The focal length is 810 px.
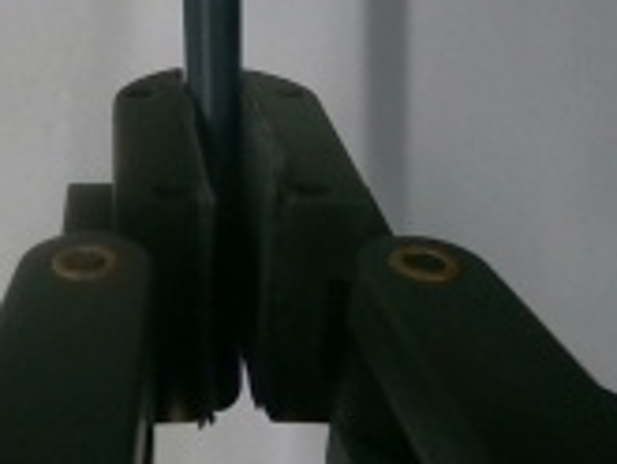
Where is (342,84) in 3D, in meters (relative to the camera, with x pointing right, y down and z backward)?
(0.006, -0.027, -0.153)

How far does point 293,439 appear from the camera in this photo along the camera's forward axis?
145 mm

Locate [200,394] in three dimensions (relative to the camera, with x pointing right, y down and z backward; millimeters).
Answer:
(-12, 18, -90)

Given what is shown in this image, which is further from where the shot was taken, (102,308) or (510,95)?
(510,95)

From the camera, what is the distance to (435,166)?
149 millimetres

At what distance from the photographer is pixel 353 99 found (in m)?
0.153

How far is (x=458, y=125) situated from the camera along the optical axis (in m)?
0.150

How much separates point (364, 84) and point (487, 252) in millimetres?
37

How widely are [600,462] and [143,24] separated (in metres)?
0.126

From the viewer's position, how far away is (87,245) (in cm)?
7.7

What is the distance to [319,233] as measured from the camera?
0.278 feet

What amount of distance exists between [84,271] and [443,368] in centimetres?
3.3

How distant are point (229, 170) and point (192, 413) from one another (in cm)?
3.0

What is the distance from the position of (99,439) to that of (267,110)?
0.180 feet

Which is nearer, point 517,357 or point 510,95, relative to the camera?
point 517,357

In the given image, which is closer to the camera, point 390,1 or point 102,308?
point 102,308

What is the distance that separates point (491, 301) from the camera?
0.077 meters

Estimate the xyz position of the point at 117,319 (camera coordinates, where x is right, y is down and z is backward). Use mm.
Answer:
(-16, 8, -68)

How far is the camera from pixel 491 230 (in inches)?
5.78

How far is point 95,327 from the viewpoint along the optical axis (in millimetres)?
66
